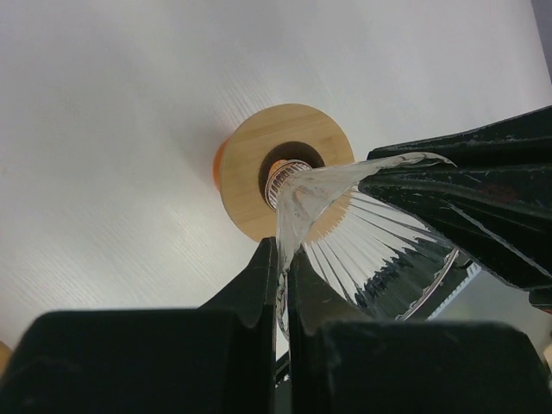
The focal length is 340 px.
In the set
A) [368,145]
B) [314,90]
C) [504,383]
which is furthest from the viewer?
[368,145]

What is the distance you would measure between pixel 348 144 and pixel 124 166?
23.1 centimetres

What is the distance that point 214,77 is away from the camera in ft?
1.218

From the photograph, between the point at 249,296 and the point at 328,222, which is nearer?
the point at 249,296

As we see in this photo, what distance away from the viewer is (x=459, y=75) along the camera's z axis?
505mm

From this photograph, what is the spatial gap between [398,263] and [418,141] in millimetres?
424

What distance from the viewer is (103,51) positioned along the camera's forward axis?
12.89 inches

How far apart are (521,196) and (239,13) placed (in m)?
0.362

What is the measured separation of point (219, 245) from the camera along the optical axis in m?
0.408

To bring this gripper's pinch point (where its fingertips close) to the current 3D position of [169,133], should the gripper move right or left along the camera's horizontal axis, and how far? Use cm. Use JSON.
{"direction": "left", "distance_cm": 12.1}

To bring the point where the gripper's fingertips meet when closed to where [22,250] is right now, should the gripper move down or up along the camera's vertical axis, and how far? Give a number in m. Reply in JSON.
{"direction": "down", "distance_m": 0.024}

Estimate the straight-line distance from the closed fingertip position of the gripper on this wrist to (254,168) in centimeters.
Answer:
12.7

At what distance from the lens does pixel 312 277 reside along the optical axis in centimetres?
10.0

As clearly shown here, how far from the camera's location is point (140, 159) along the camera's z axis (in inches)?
14.08

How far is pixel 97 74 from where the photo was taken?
0.329 m

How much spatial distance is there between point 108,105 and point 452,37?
47.4cm

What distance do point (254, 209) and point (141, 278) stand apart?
0.630 ft

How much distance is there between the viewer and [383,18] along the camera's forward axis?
43.8cm

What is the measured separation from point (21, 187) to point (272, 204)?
0.817ft

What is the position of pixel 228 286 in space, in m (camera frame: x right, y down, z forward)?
(-0.014, 0.022, 0.093)

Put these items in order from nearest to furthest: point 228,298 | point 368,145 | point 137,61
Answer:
point 228,298 < point 137,61 < point 368,145

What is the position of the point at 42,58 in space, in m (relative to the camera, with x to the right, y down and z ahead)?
(-0.221, -0.139, 0.310)

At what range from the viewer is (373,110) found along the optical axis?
1.500 feet

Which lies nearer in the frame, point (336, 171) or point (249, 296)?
point (249, 296)

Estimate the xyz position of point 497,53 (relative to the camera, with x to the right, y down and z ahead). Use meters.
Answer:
(0.343, -0.244, 0.526)

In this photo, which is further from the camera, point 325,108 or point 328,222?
point 325,108

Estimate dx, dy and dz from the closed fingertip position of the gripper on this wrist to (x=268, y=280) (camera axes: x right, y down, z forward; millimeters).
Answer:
(-4, 2, -52)
